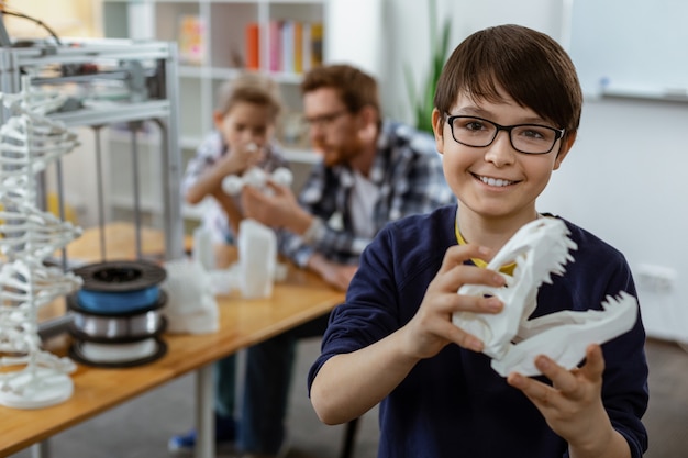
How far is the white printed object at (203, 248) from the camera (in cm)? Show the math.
Edge pixels: (204, 225), (204, 269)
Physical size ≈ 10.7 cm
Size in pixels = 269 − 225 = 44 px
Focal length ≈ 830 px
Depth = focal length × physical size ÷ size in pixels = 830 × 10.7 ÷ 44 = 201.8 cm
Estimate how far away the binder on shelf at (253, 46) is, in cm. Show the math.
Edge pixels: (252, 22), (252, 70)
Physical size ≈ 23.6 cm
Size in pixels = 70 − 22 = 48 px
Depth = focal length × physical size ÷ size in pixels = 830 × 23.6 ÷ 48 = 408.1 cm
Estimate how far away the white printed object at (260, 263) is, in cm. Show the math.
Edge pixels: (257, 221), (257, 298)
Physical size ≈ 17.9 cm
Size in pixels = 298 − 221 = 77 px
Depth = focal length × physical size ÷ size in pixels = 830 × 17.9 ÷ 77 = 192.9 cm
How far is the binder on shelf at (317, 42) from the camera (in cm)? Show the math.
Edge pixels: (316, 22), (316, 66)
Physical size ≈ 20.7 cm
Size in pixels = 66 − 22 = 44 px
Depth = focal length × physical size ÷ size in pixels = 830 × 20.7 ÷ 44 = 390.5 cm
